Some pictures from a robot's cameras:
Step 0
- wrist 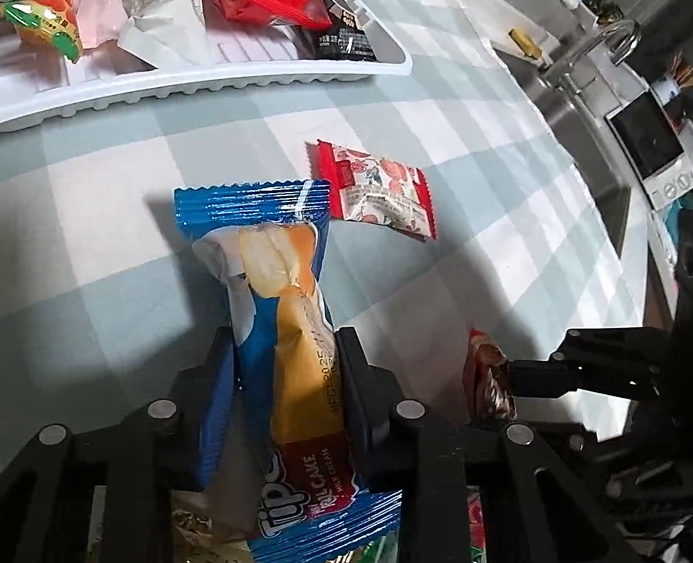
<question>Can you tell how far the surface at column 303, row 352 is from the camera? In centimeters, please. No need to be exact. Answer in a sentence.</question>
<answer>The distance between the lens and the surface at column 303, row 352 is 10 cm.</answer>
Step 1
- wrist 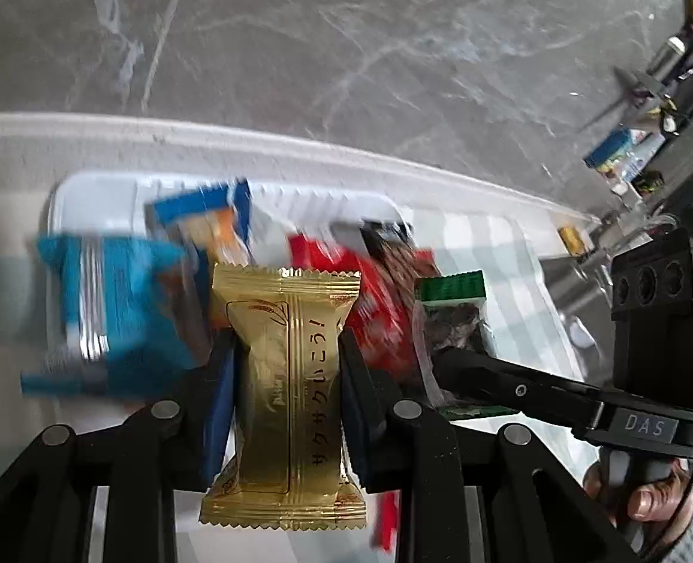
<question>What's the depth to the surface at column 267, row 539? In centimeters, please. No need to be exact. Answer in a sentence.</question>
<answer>The surface at column 267, row 539 sits 17 cm from the camera.</answer>
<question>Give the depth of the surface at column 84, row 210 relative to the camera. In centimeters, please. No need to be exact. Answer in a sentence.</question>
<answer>The distance from the camera to the surface at column 84, row 210 is 18 cm.</answer>
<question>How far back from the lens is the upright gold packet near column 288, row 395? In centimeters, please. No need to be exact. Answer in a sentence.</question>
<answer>The distance from the camera to the upright gold packet near column 288, row 395 comes out to 10 cm.</answer>
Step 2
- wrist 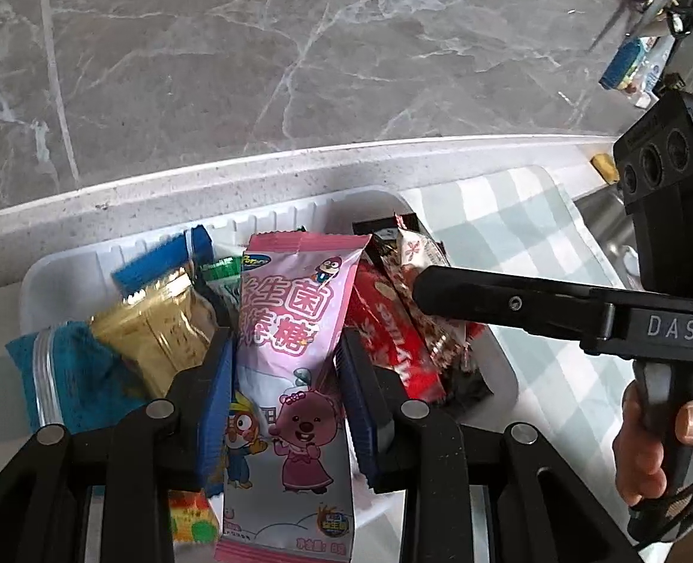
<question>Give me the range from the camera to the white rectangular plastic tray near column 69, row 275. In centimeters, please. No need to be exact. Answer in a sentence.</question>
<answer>Seen from the camera, the white rectangular plastic tray near column 69, row 275 lies at a depth of 17 cm.</answer>
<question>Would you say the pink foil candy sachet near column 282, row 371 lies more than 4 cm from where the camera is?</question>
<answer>yes</answer>
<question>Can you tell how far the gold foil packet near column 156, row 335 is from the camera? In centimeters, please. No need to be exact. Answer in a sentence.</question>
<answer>Measured from the camera, the gold foil packet near column 156, row 335 is 13 cm away.</answer>
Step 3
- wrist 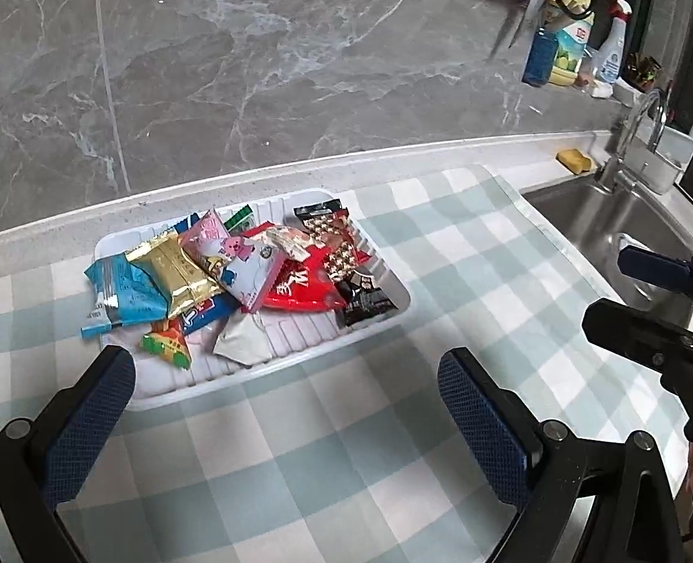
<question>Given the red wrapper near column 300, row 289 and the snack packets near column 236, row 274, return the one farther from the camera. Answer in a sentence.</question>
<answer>In this photo, of the red wrapper near column 300, row 289 and the snack packets near column 236, row 274, the more distant one is the red wrapper.</answer>
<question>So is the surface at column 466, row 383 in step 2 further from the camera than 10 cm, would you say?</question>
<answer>yes</answer>
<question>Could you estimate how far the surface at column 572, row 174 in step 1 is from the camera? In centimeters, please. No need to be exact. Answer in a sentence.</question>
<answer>The distance from the camera to the surface at column 572, row 174 in step 1 comes out to 55 cm.</answer>
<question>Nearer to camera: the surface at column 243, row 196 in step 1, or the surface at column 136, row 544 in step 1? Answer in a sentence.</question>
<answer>Of the surface at column 243, row 196 in step 1 and the surface at column 136, row 544 in step 1, the camera is closer to the surface at column 136, row 544 in step 1.</answer>
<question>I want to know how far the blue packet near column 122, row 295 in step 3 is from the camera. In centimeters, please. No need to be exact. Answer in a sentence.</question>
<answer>Looking through the camera, the blue packet near column 122, row 295 in step 3 is about 24 cm away.</answer>
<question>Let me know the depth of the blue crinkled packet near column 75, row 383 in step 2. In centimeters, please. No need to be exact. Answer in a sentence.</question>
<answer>The distance from the camera to the blue crinkled packet near column 75, row 383 in step 2 is 11 cm.</answer>
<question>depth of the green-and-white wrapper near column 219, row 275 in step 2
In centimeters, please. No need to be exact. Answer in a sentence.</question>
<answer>The z-distance from the camera to the green-and-white wrapper near column 219, row 275 in step 2 is 18 cm.</answer>
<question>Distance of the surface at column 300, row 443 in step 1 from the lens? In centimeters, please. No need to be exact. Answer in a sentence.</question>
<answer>The estimated depth of the surface at column 300, row 443 in step 1 from the camera is 9 cm.</answer>
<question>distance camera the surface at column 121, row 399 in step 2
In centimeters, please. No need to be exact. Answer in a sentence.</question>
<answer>The distance from the camera to the surface at column 121, row 399 in step 2 is 13 cm.</answer>
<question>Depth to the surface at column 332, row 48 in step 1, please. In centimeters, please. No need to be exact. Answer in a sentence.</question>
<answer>The range from the camera to the surface at column 332, row 48 in step 1 is 19 cm.</answer>
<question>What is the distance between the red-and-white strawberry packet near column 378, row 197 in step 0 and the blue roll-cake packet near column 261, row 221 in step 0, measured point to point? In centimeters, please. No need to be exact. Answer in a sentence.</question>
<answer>Between the red-and-white strawberry packet near column 378, row 197 in step 0 and the blue roll-cake packet near column 261, row 221 in step 0, the distance is 7 cm.</answer>
